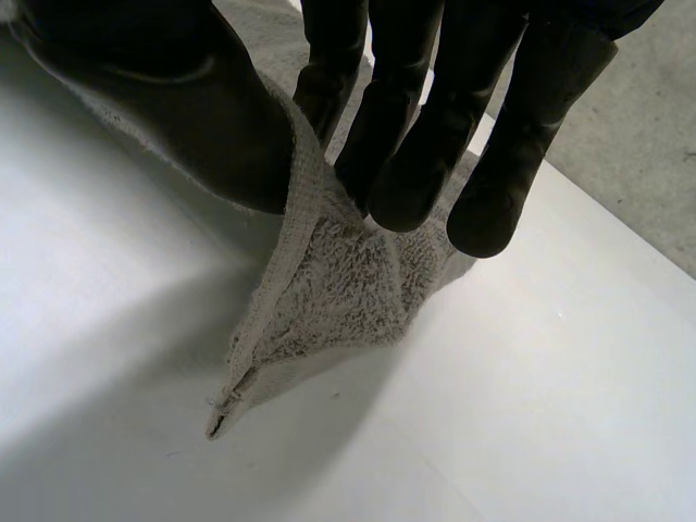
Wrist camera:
**Question:** How much distance separates the camera from the point at (679,86)?
**Answer:** 499 mm

**Question:** Where along the depth axis is the point at (550,168), counting from the camera?
**Answer:** 578 mm

**Question:** Check: the point at (552,170) nearer than 300 mm to camera? True or false?
**Answer:** False

**Question:** The point at (676,202) is less than 400 mm from camera, true? True or false?
**Answer:** False

**Question:** Depth reading at the point at (670,198)?
**Answer:** 540 mm

**Question:** From this vantage point, how far off is the point at (673,174)?
**Answer:** 530 mm

**Question:** Tell me how far it is between the point at (673,174) and the point at (670,198).
**Answer:** 30 mm

**Question:** What's the distance from my viewpoint to the point at (669,295)?
**Answer:** 495 mm

